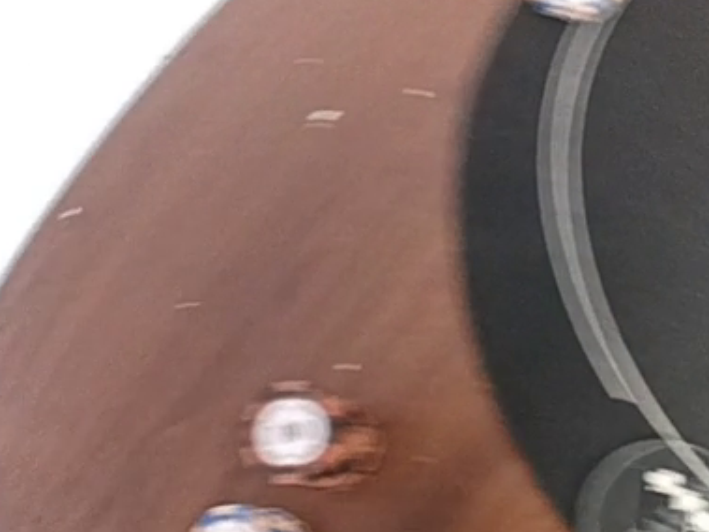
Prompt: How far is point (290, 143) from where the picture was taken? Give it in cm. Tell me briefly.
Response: Point (290, 143) is at a depth of 34.7 cm.

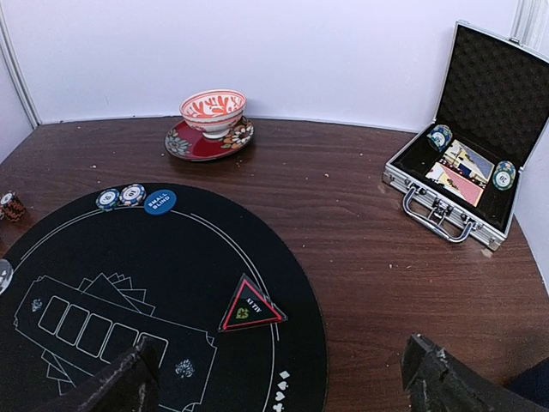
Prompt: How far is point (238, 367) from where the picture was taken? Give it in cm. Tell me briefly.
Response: Point (238, 367) is at a depth of 23.9 cm.

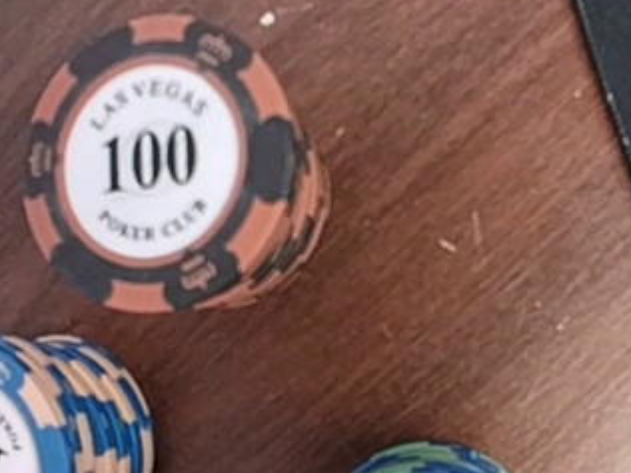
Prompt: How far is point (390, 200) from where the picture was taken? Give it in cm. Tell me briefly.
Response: Point (390, 200) is at a depth of 12.1 cm.

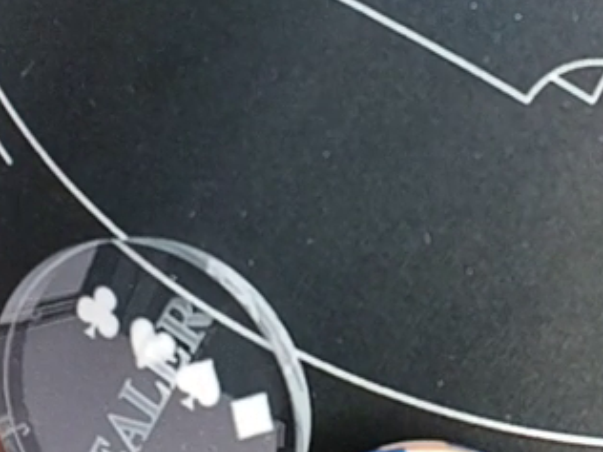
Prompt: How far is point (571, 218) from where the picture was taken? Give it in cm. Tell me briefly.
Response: Point (571, 218) is at a depth of 9.6 cm.

